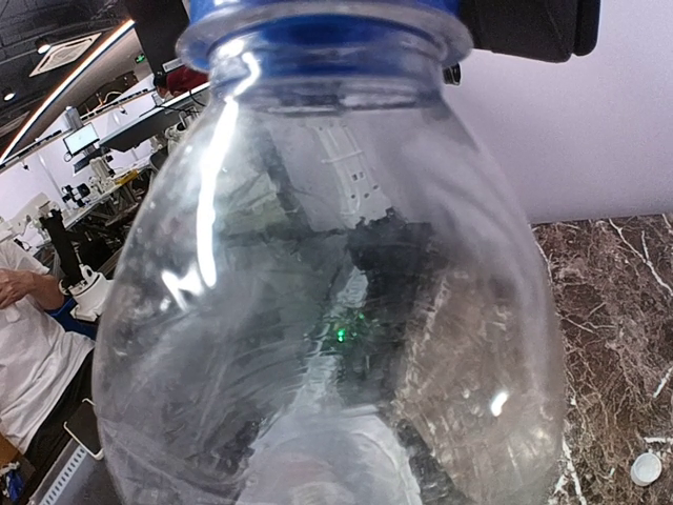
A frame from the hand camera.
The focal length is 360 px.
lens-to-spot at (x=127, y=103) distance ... 126.5 inches.
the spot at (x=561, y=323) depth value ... 15.6 inches.
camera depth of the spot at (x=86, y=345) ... 32.0 inches.
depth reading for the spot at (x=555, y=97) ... 18.6 inches.
